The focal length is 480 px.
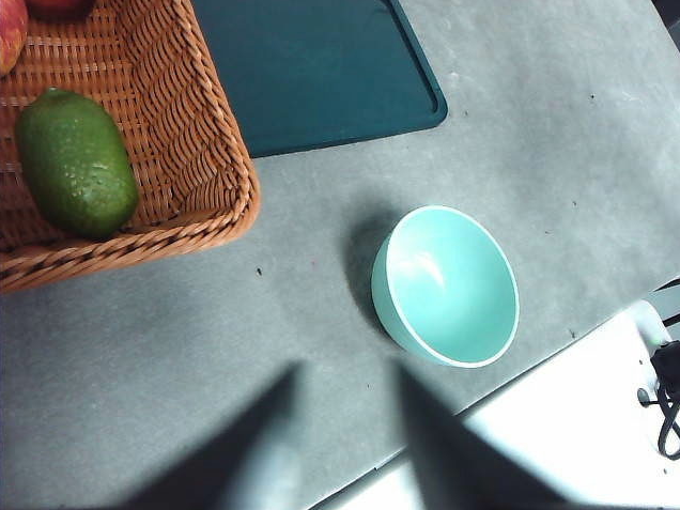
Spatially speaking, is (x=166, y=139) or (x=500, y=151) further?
(x=500, y=151)

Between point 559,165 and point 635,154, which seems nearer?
point 559,165

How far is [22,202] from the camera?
10.90 inches

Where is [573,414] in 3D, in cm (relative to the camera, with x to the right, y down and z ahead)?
(20.9, 14.3, 43.3)

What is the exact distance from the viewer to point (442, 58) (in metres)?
0.514

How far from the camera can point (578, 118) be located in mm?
609

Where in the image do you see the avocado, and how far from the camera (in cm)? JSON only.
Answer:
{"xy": [74, 163], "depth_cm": 24.9}

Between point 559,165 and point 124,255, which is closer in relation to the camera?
point 124,255

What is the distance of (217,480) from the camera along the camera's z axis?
0.238 feet

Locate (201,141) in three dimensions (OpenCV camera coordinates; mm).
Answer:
(-86, -70, 304)

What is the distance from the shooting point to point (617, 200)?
1.932ft

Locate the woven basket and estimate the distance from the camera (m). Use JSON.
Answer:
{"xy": [201, 158], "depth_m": 0.303}

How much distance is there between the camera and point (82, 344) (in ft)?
0.894

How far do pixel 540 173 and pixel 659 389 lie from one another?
0.254 metres

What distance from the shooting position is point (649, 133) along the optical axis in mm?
690

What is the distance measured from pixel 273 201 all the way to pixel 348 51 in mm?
180

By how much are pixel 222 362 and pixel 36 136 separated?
16.0 centimetres

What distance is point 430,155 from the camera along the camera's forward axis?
0.458 m

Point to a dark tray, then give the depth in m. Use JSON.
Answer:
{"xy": [318, 72], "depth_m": 0.420}

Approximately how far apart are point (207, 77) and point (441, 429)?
274 mm
